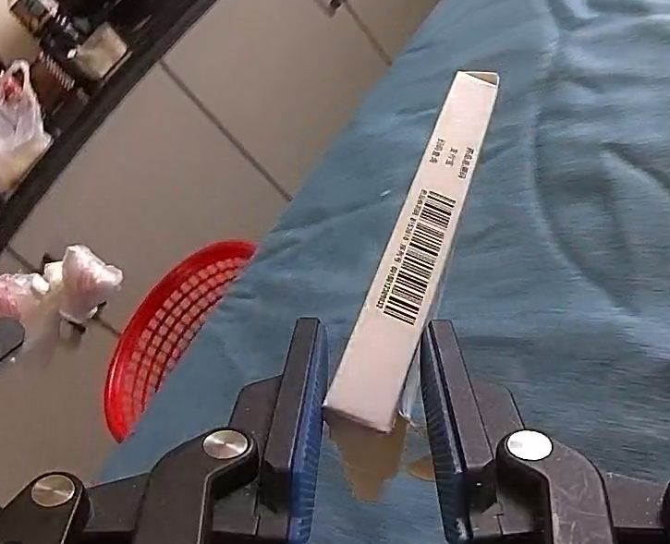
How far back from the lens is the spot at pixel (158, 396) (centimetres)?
Somewhere near 32.1 cm.
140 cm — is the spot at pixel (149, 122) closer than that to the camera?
yes
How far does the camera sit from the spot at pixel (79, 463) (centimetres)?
Roughly 89.1 cm from the viewpoint.
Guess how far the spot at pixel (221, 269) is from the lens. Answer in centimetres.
It's roughly 54.0 cm from the lens.
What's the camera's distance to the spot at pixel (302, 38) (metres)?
Roughly 1.030 m.
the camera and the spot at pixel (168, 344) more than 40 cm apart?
yes
